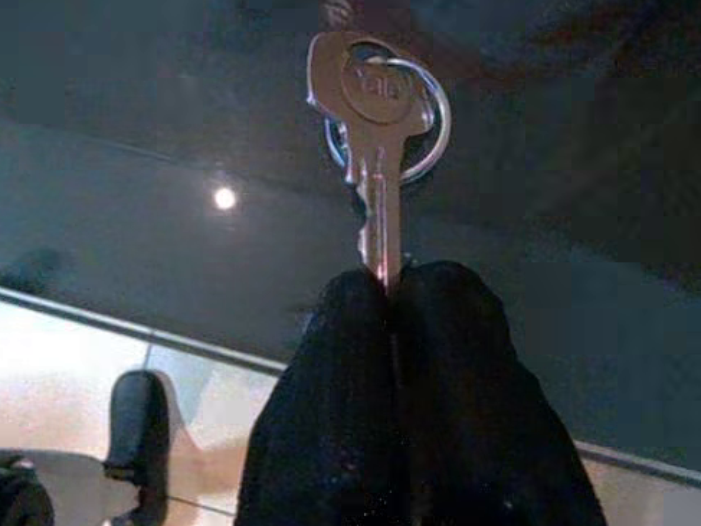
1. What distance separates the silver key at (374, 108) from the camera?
About 0.118 m.
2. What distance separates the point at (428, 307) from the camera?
About 0.083 m.
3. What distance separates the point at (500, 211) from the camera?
About 0.125 m.
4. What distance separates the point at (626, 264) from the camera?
About 0.127 m.
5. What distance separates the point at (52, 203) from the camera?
About 0.138 m.
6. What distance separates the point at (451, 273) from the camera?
About 0.094 m.
